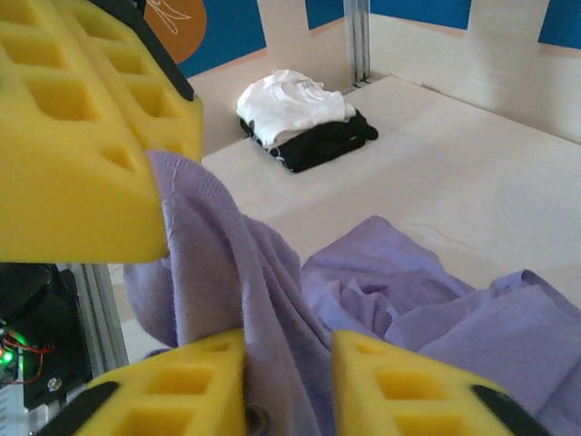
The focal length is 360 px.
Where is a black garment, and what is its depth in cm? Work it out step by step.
Pixel: (328, 141)
Opposite edges: (316, 126), (330, 159)
Size in the image = sqrt((330 - 316)^2 + (159 - 126)^2) = 36 px
Actual size: about 6.0 cm
Depth = focal length * actual size / size in the image = 360 * 6.0 / 36 = 60.0 cm
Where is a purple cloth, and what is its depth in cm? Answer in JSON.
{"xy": [229, 274], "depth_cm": 8.2}
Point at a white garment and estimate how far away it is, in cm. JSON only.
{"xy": [285, 104], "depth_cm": 68.1}
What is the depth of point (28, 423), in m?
0.376
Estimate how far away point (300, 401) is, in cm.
9.2
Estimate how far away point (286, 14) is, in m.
0.730
